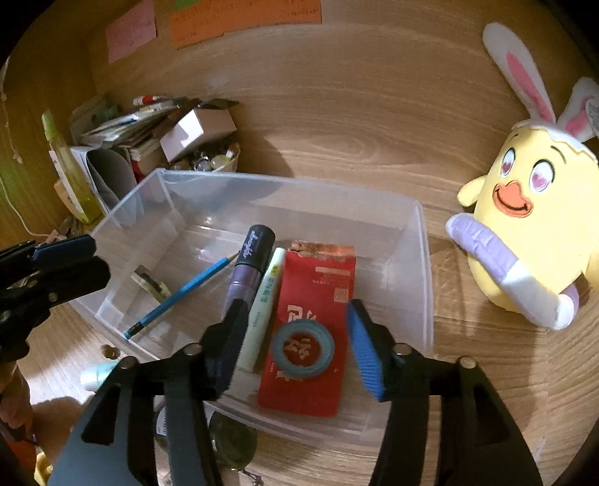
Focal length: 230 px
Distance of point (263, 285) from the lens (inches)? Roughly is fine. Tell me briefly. In this image, the depth of point (263, 285) is roughly 7 in.
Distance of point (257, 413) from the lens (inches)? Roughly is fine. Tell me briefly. In this image, the depth of point (257, 413) is roughly 5 in.
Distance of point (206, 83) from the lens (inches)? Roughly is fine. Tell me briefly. In this image, the depth of point (206, 83) is roughly 9 in.
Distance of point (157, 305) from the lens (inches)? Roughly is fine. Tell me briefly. In this image, the depth of point (157, 305) is roughly 7 in.
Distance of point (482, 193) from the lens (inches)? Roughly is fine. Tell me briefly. In this image, the depth of point (482, 193) is roughly 7 in.
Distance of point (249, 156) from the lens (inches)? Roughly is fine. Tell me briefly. In this image, the depth of point (249, 156) is roughly 12 in.
